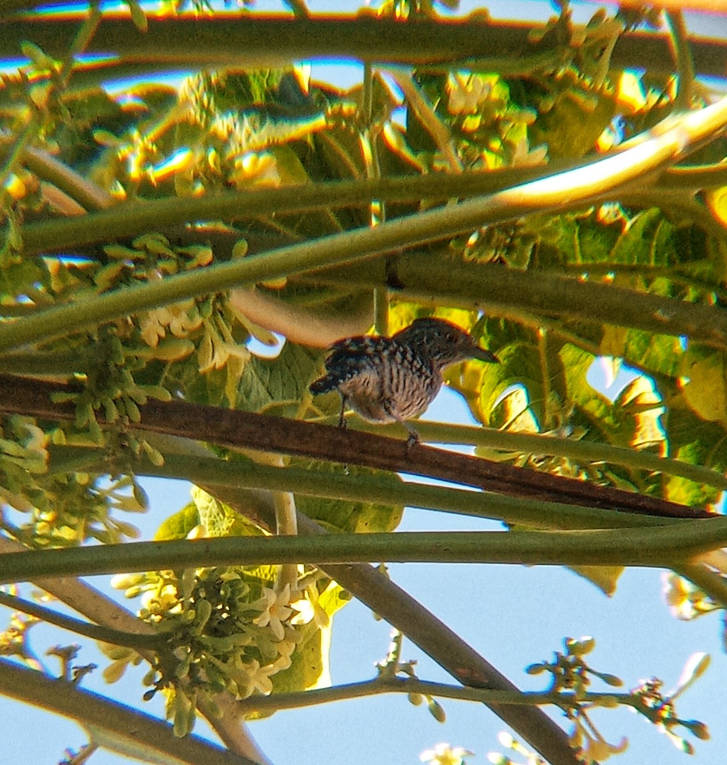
Out of the bird and point 385,547, the one further from the camera is the bird.
Out of the green leaf at 347,509 and the small flower at 169,320, the one further from the camera is the green leaf.
Out of the thick green stem at 389,495 and point 555,362, the one further from the camera is point 555,362.
Out of point 116,170 and point 381,408, the one further from the camera is point 381,408.
